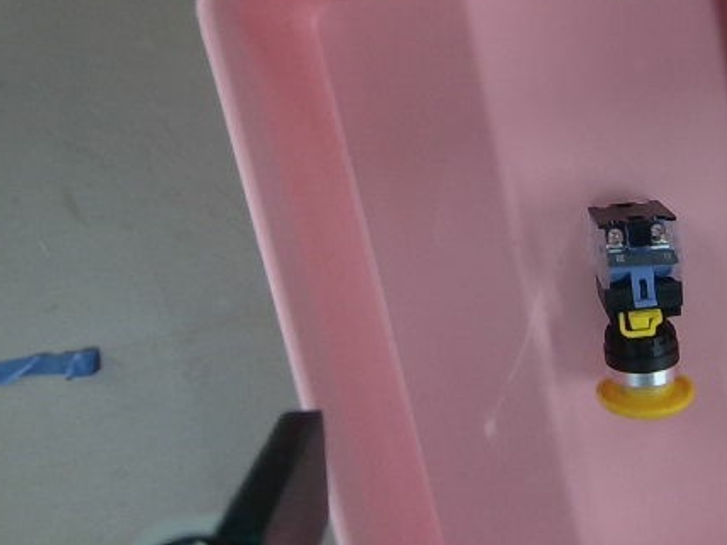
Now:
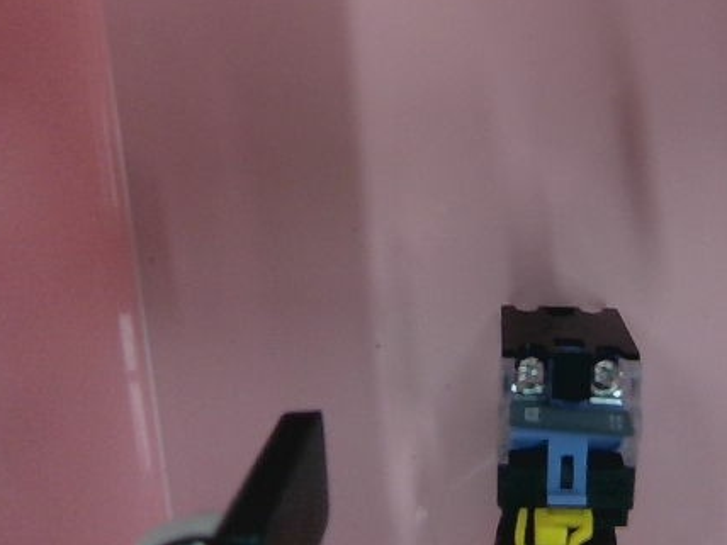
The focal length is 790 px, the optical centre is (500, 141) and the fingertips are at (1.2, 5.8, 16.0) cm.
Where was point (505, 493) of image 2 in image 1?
[610, 306]
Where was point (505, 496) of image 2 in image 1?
[610, 308]
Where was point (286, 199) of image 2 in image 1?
[447, 157]
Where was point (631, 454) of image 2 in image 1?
[678, 274]
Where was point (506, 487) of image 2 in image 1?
[610, 302]
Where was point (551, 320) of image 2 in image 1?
[620, 209]
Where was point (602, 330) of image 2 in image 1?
[651, 209]
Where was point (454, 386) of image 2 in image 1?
[564, 261]
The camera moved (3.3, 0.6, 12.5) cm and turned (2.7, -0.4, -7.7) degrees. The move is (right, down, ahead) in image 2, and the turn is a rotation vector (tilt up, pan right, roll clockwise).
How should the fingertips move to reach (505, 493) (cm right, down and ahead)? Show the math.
Match in image 1: (610, 306)
Lens distortion: small
With the camera's turn undone = (610, 306) rotated by (-2.7, 0.4, 7.7) degrees = (591, 359)
Parallax in y = 359 - 493 = -134 px
Pixels from centre = 359 - 141 = 218 px
Depth = (focal length × move down - pixels from centre × move ahead) / parallax = (790 × 0.6 - 218 × 12.5) / (-134) = (474 - 2725) / (-134) = -2251 / (-134) = 16.8 cm
Right of the camera = (x - centre x) × depth / focal length = (505 - 500) × 16.8 / 790 = 0.1 cm
Down from the camera = (y - centre y) × depth / focal length = (493 - 141) × 16.8 / 790 = 7.5 cm
From the fingertips = (right, down, depth) - fingertips = (0.1, 7.5, 16.8) - (1.2, 5.8, 16.0) = (-1.1, 1.7, 0.8) cm
Between the fingers? maybe
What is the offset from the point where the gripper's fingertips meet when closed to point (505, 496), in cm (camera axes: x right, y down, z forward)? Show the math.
Match in image 1: (610, 308)
Lens distortion: small
With the camera's turn undone = (610, 308) rotated by (-2.7, 0.4, 7.7) degrees = (591, 361)
Parallax in y = 361 - 496 = -135 px
Pixels from centre = 361 - 141 = 220 px
Depth = (focal length × move down - pixels from centre × move ahead) / parallax = (790 × 0.6 - 220 × 12.5) / (-135) = (474 - 2750) / (-135) = -2276 / (-135) = 16.9 cm
Right of the camera = (x - centre x) × depth / focal length = (505 - 500) × 16.9 / 790 = 0.1 cm
Down from the camera = (y - centre y) × depth / focal length = (496 - 141) × 16.9 / 790 = 7.6 cm
From the fingertips = (right, down, depth) - fingertips = (0.1, 7.6, 16.9) - (1.2, 5.8, 16.0) = (-1.1, 1.8, 0.9) cm
Between the fingers? no
